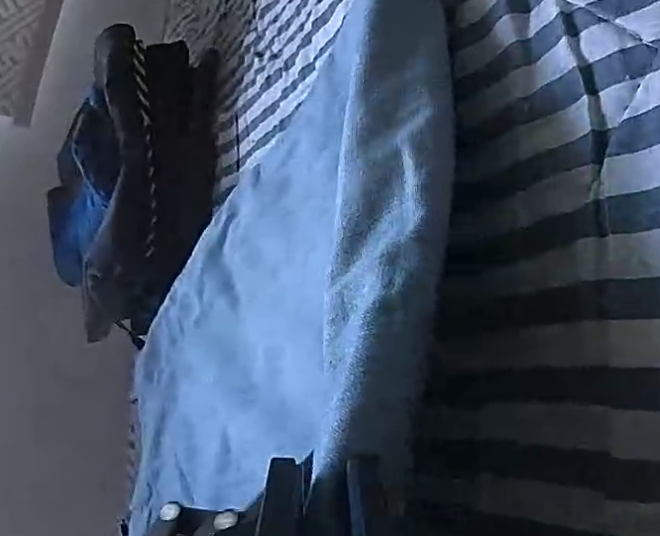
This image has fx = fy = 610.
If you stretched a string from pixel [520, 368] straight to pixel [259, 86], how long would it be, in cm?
roughly 32.7 centimeters
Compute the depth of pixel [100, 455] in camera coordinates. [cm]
It's about 77.7 centimeters away.
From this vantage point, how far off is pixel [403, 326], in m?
0.169 meters.
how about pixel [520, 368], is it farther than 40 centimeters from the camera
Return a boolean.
false
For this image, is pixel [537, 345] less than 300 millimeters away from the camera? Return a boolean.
true
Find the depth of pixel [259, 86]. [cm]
I'd estimate 43.8 centimeters.
